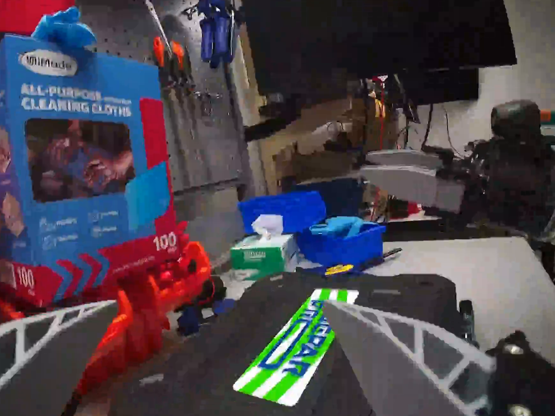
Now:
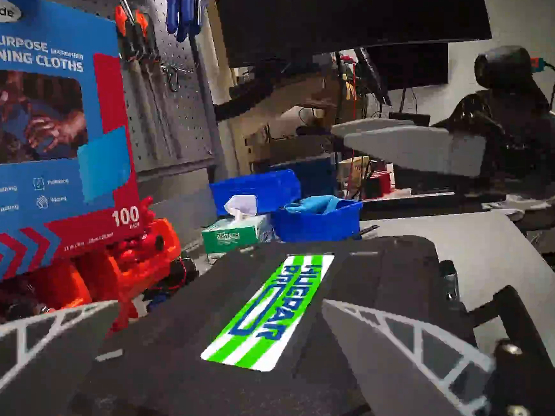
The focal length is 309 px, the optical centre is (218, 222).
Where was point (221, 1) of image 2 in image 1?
[251, 29]
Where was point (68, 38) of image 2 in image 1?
[118, 86]
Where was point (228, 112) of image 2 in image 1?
[258, 133]
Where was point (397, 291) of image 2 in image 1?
hidden
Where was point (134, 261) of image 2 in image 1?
[170, 282]
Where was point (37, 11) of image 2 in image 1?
[91, 63]
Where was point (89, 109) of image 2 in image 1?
[136, 148]
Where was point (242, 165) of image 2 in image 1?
[269, 181]
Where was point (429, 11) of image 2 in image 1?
[455, 39]
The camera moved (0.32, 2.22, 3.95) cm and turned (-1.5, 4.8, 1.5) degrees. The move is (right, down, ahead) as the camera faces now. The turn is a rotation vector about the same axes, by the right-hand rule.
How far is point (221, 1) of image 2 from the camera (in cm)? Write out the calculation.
Same point in image 1: (251, 29)
Lens distortion: too large to triangulate
Depth ~ 53.5 cm
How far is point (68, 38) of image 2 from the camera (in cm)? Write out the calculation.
Same point in image 1: (118, 86)
Lens distortion: too large to triangulate
Depth ~ 26.5 cm
